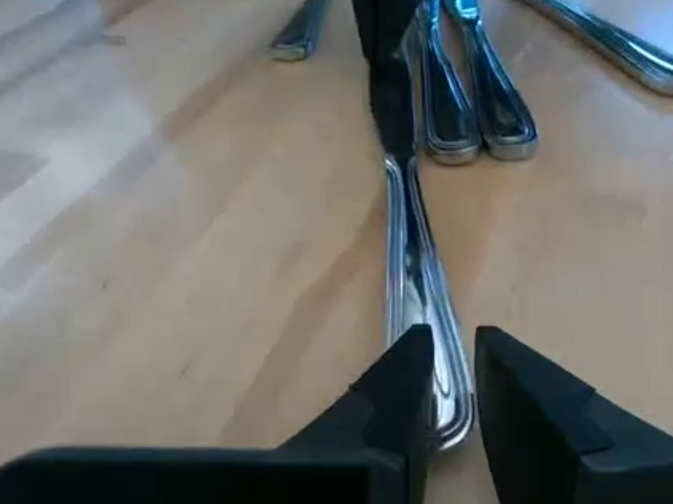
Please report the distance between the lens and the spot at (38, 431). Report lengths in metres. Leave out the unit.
0.141
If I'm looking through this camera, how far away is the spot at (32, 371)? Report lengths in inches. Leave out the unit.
6.1
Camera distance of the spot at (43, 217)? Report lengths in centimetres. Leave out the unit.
20.0
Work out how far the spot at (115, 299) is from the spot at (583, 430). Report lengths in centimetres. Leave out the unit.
14.7
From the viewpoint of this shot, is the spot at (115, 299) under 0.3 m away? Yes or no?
yes
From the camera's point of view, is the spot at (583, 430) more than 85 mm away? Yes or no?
no
